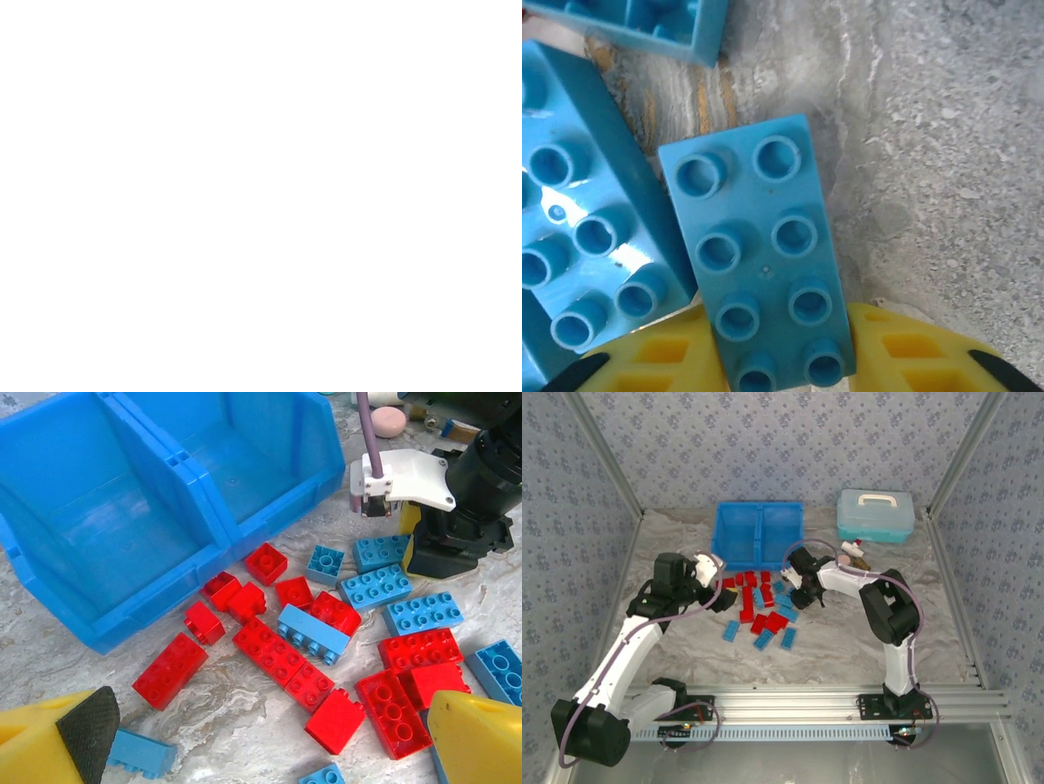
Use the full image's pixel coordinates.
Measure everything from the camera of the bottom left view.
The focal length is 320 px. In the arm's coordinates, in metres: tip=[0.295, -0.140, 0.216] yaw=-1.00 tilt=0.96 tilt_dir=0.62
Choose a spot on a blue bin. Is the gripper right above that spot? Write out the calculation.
Blue bin: at (200, 490)
Where the gripper would land: (285, 748)
Error right in the picture: about -0.063 m
Error up in the picture: about 0.188 m
Picture right, in the arm's axes = (cos(yaw), sin(yaw)) = (cos(-1.00), sin(-1.00)) = (0.540, -0.841)
Picture up, in the arm's axes = (-sin(yaw), cos(yaw)) = (0.841, 0.540)
Move = error right * picture right + error up * picture up = -0.063 * (0.540, -0.841) + 0.188 * (0.841, 0.540) = (0.124, 0.155) m
New position = tip + move = (0.295, -0.140) + (0.124, 0.155) = (0.419, 0.015) m
Length of the move = sqrt(0.124^2 + 0.155^2) = 0.198 m
Lined up (within 0.02 m)? 0.198 >= 0.02, so no
